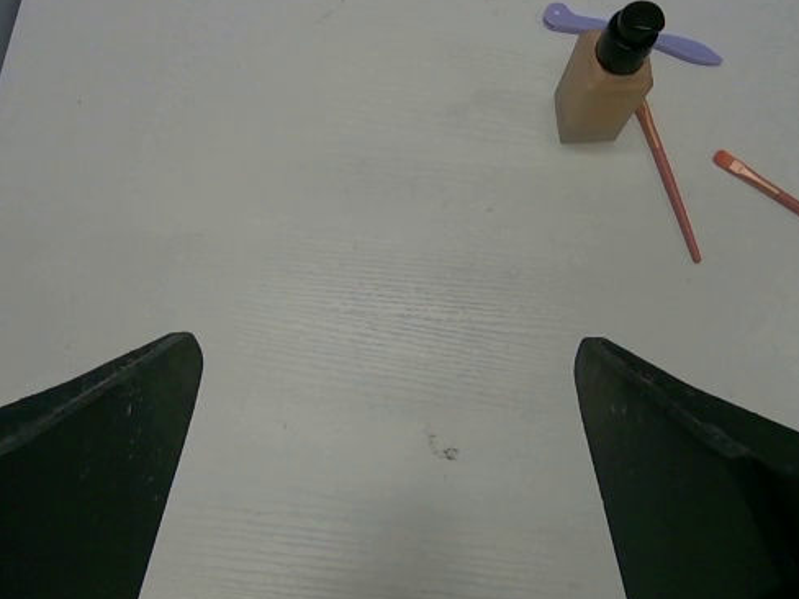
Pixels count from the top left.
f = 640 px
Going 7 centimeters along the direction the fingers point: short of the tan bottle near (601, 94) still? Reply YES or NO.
YES
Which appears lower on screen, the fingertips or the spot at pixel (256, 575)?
The spot at pixel (256, 575) is lower in the image.
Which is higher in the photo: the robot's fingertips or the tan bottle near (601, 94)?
The tan bottle near (601, 94) is higher in the photo.
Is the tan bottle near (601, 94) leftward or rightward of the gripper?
Right, no doubt.
